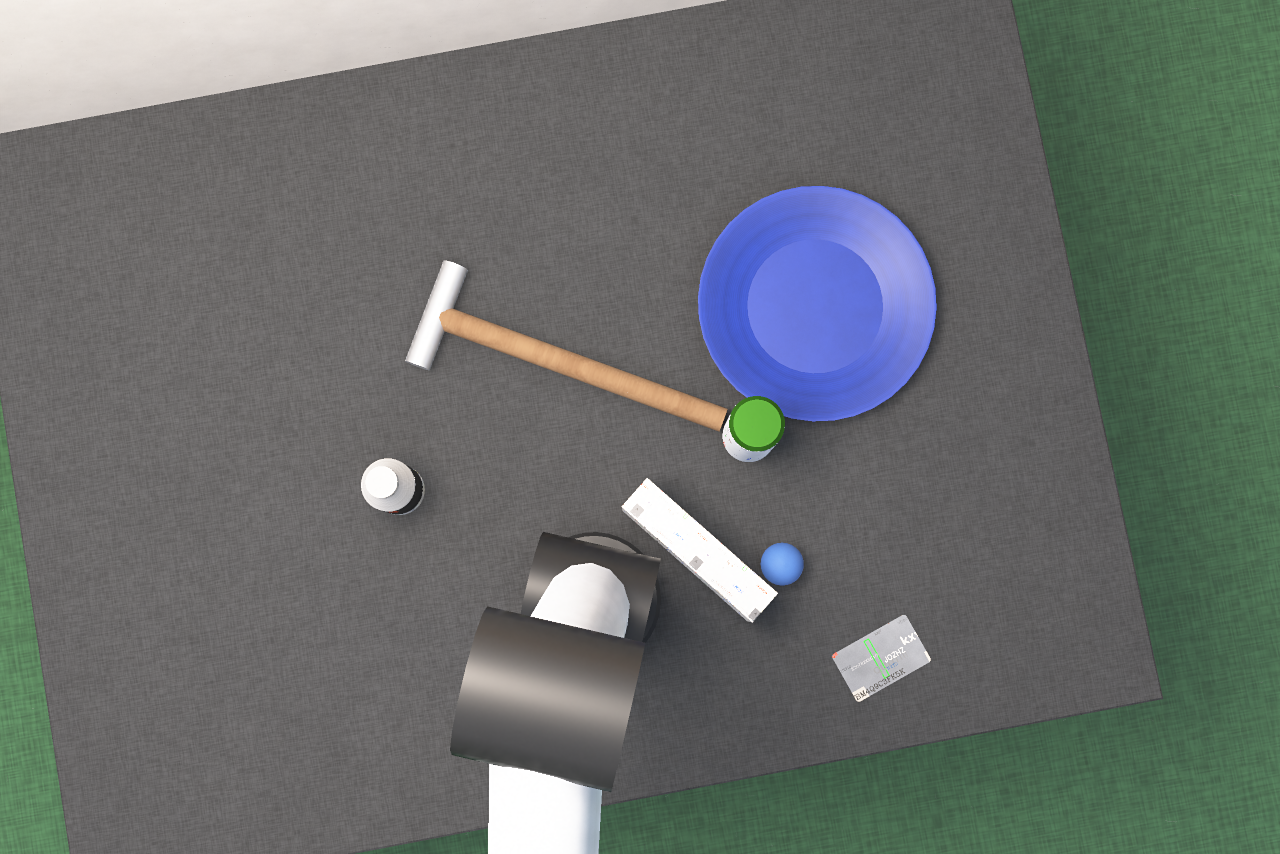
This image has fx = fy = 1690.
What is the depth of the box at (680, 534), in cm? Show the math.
Physical size ≈ 16.7 cm
Opposite edges: (633, 493), (763, 608)
Apparent size = √((763 − 633)² + (608 − 493)²) = 174 px
Depth = focal length × physical size / apparent size = 1690 × 16.7 / 174 = 162.2 cm
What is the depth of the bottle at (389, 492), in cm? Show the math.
Physical size ≈ 5.0 cm
Opposite edges: (381, 510), (404, 464)
Apparent size = √((404 − 381)² + (510 − 464)²) = 51 px
Depth = focal length × physical size / apparent size = 1690 × 5.0 / 51 = 165.7 cm
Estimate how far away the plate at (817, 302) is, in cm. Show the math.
Physical size ≈ 24.1 cm
Opposite edges: (711, 249), (923, 355)
Apparent size = √((923 − 711)² + (355 − 249)²) = 237 px
Depth = focal length × physical size / apparent size = 1690 × 24.1 / 237 = 171.9 cm
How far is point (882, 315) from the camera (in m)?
1.731
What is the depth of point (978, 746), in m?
2.360
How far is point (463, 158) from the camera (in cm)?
175.2
